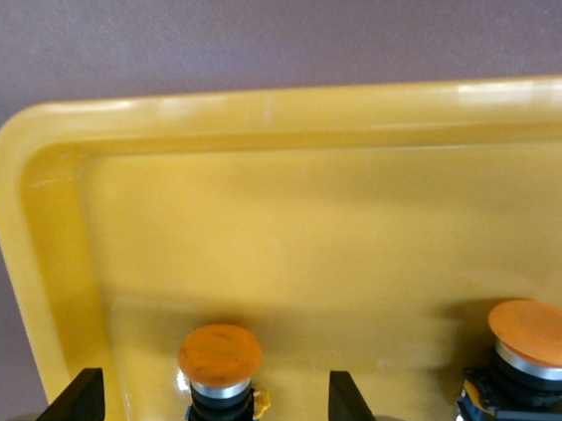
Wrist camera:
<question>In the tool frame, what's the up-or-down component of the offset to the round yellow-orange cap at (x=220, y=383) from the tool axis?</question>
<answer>0.4 cm down</answer>
